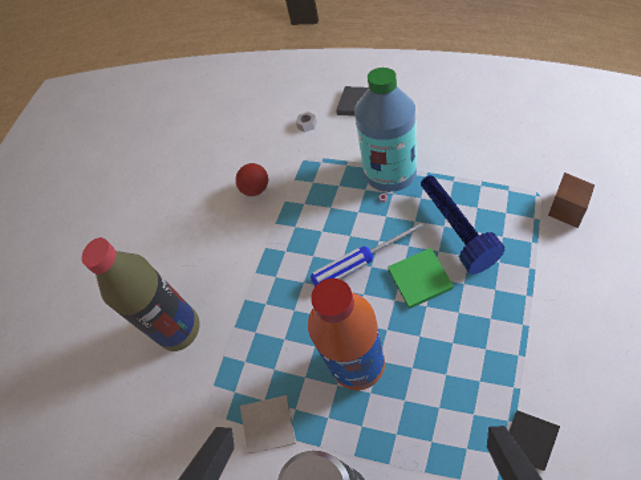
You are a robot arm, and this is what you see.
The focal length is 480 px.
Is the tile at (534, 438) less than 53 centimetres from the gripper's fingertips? yes
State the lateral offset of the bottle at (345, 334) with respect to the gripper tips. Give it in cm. left 1.3
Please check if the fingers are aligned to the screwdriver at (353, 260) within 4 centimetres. yes
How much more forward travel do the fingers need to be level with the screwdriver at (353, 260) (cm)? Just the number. 35.3
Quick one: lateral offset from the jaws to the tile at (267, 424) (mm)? left 98
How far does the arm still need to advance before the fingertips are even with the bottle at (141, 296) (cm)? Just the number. 24.1
